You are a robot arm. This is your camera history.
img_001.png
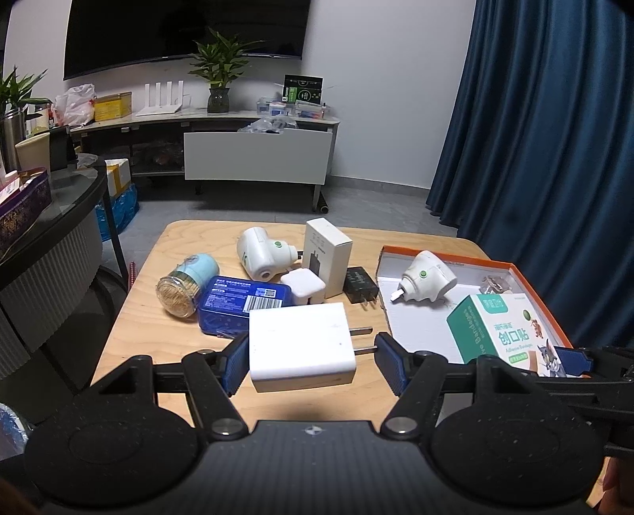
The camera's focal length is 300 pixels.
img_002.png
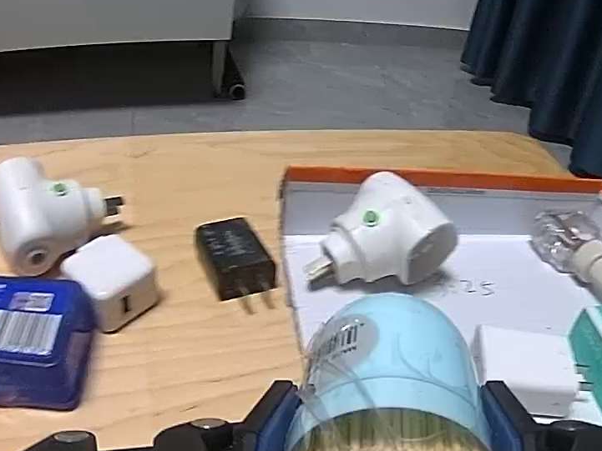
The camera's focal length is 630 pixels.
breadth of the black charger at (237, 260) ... 3.4 cm
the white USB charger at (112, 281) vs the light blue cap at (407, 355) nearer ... the light blue cap
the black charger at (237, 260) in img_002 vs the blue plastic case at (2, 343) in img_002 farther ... the black charger
